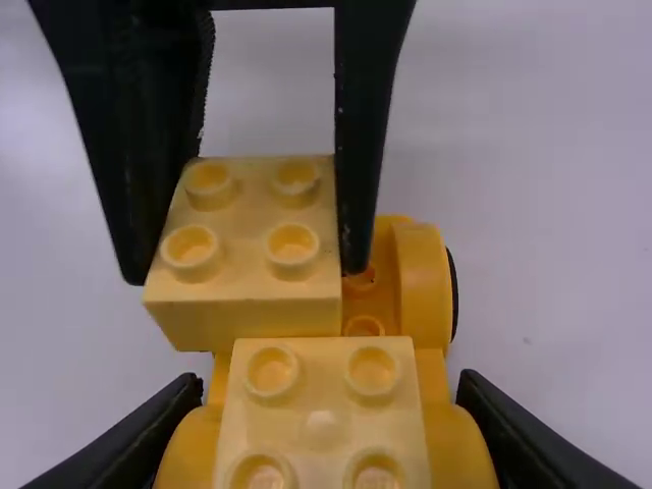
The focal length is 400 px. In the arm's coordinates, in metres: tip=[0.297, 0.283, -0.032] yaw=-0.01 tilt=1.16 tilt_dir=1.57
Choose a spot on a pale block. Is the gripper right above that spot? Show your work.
Pale block: at (240, 272)
Going straight down, the gripper lands at: (330, 395)
Offset right in the image ≈ -0.014 m
Offset up in the image ≈ 0.006 m
Image right, in the arm's axes = (cos(yaw), sin(yaw)) = (cos(-0.01), sin(-0.01)) = (1.000, -0.010)
Image up, in the arm's axes = (-sin(yaw), cos(yaw)) = (0.010, 1.000)
Move = offset right * image right + offset up * image up = -0.014 * (1.000, -0.010) + 0.006 * (0.010, 1.000) = (-0.014, 0.006) m
New position = tip + move = (0.297, 0.283) + (-0.014, 0.006) = (0.283, 0.289) m
Distance to move = sqrt((-0.014)^2 + 0.006^2) = 0.015 m
Lined up (within 0.02 m)? 0.015 < 0.02, so yes
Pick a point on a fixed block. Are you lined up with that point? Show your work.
Fixed block: at (320, 408)
Going straight down, the gripper lands at: (330, 395)
Offset right in the image ≈ -0.001 m
Offset up in the image ≈ -0.013 m
Image right, in the arm's axes = (cos(yaw), sin(yaw)) = (cos(-0.01), sin(-0.01)) = (1.000, -0.010)
Image up, in the arm's axes = (-sin(yaw), cos(yaw)) = (0.010, 1.000)
Move = offset right * image right + offset up * image up = -0.001 * (1.000, -0.010) + (-0.013) * (0.010, 1.000) = (-0.001, -0.013) m
New position = tip + move = (0.297, 0.283) + (-0.001, -0.013) = (0.296, 0.270) m
Distance to move = sqrt((-0.001)^2 + (-0.013)^2) = 0.013 m
Lined up (within 0.02 m)? 0.013 < 0.02, so yes
